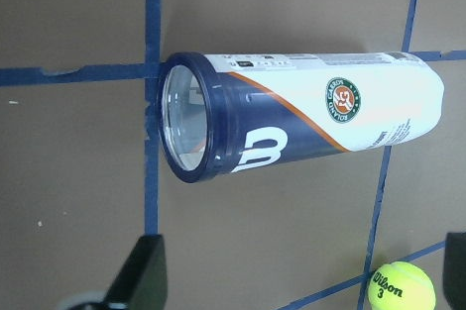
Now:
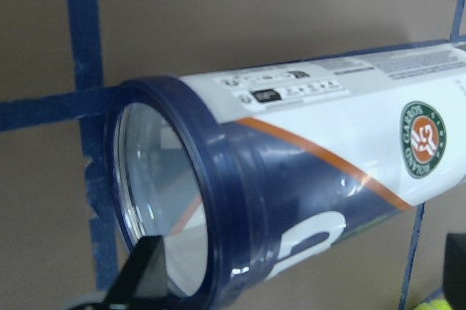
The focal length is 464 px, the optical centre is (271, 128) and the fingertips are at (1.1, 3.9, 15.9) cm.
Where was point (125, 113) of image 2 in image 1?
[171, 73]
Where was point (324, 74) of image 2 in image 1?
[283, 58]
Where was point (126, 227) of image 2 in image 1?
[165, 139]
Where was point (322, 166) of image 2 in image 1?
[272, 101]
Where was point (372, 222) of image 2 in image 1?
[312, 149]
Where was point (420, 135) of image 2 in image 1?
[340, 96]
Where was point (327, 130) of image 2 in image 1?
[277, 84]
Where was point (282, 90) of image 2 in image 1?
[254, 62]
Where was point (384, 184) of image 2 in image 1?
[312, 120]
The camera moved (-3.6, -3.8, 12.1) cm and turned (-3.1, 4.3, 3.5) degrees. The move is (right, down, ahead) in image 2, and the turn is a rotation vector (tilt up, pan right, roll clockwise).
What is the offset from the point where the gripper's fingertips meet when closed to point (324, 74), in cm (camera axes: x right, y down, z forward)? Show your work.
Match in image 1: (283, 58)
Lens distortion: small
With the camera's turn undone = (283, 58) rotated by (3.1, -4.3, -3.5) degrees = (243, 32)
Shift in x = 243 − 324 = -81 px
Pixels from centre = 243 − 271 = -28 px
Depth = (focal length × move right − pixels from centre × move ahead) ÷ shift = (464 × (-3.6) − (-28) × 12.1) ÷ (-81) = (-1670.4 − (-338.8)) ÷ (-81) = -1331.6 ÷ (-81) = 16.4 cm
Right of the camera = (x − centre x) × depth ÷ focal length = (324 − 271) × 16.4 ÷ 464 = 1.9 cm
Down from the camera = (y − centre y) × depth ÷ focal length = (74 − 128) × 16.4 ÷ 464 = -1.9 cm
Offset = (right, down, depth) − fingertips = (1.9, -1.9, 16.4) − (1.1, 3.9, 15.9) = (0.8, -5.8, 0.5) cm
If I closed now, would that point be between the fingertips? no
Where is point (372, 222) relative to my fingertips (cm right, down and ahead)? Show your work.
Match in image 1: (312, 149)
Lens distortion: small
With the camera's turn undone = (312, 149) rotated by (3.1, -4.3, -3.5) degrees = (277, 122)
Shift in y = 122 − 222 = -100 px
Pixels from centre = 122 − 128 = -6 px
Depth = (focal length × move down − pixels from centre × move ahead) ÷ shift = (464 × (-3.8) − (-6) × 12.1) ÷ (-100) = (-1763.2 − (-72.6)) ÷ (-100) = -1690.6 ÷ (-100) = 16.9 cm
Right of the camera = (x − centre x) × depth ÷ focal length = (372 − 271) × 16.9 ÷ 464 = 3.7 cm
Down from the camera = (y − centre y) × depth ÷ focal length = (222 − 128) × 16.9 ÷ 464 = 3.4 cm
Offset = (right, down, depth) − fingertips = (3.7, 3.4, 16.9) − (1.1, 3.9, 15.9) = (2.6, -0.5, 1.0) cm
If I closed now, would that point be between the fingertips? maybe
